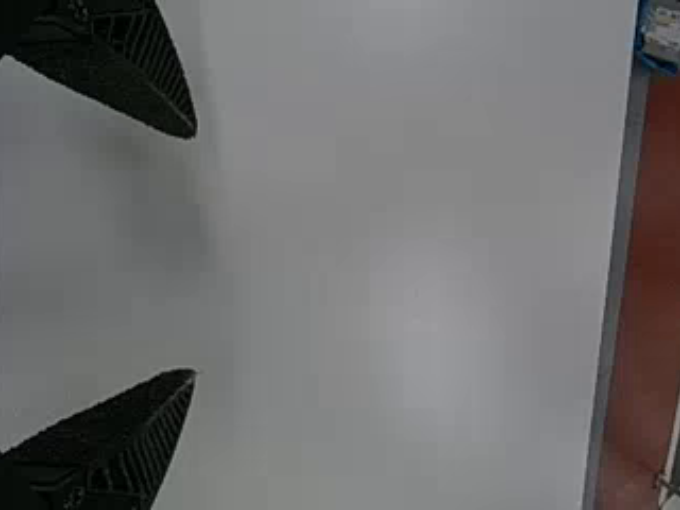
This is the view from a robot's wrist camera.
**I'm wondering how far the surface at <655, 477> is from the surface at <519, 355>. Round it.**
Between the surface at <519, 355> and the surface at <655, 477>, the distance is 323cm.

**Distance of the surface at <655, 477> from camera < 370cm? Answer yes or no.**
Yes.

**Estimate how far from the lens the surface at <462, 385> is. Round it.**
From the lens, the surface at <462, 385> is about 33cm away.

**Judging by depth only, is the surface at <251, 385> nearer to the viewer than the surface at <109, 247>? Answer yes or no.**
No.

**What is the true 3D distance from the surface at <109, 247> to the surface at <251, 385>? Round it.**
The Euclidean distance from the surface at <109, 247> to the surface at <251, 385> measures 11cm.

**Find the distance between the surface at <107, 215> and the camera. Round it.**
The picture puts the surface at <107, 215> at a depth of 23cm.

